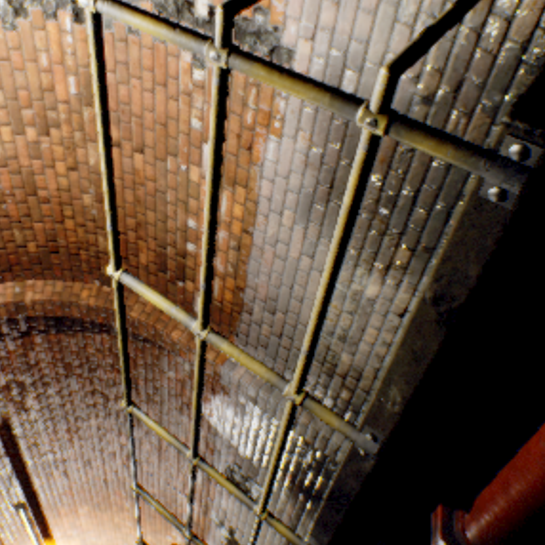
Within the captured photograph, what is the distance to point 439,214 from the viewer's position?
336 cm

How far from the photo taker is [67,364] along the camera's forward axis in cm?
665

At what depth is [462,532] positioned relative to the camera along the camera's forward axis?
97.3 inches

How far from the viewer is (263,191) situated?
3.96m

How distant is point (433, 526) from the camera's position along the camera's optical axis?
2.57 m

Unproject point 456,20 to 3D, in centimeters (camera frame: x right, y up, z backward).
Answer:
(46, 65, -159)

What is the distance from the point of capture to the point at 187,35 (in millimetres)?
1626

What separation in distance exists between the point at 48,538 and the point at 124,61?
30.3 ft

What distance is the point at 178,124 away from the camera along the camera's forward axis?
393 cm

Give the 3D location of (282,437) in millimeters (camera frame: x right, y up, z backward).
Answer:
(23, -691, -2732)

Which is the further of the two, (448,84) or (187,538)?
(187,538)

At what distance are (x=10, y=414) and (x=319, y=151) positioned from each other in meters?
5.52

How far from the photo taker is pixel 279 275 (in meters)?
4.42

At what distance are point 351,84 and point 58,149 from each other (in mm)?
2359

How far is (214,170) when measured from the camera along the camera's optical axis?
191 centimetres

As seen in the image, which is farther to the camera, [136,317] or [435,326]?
[136,317]

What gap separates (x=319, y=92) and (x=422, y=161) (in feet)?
5.94

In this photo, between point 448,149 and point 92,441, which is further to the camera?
point 92,441

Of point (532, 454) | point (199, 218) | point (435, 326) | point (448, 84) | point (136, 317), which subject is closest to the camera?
point (435, 326)

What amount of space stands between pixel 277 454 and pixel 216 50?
1.90 m

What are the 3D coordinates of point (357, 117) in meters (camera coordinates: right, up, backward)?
(0.20, 0.38, -1.48)

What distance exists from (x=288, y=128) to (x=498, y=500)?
2.13 m

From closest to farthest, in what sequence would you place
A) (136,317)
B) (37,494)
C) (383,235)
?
(383,235)
(136,317)
(37,494)
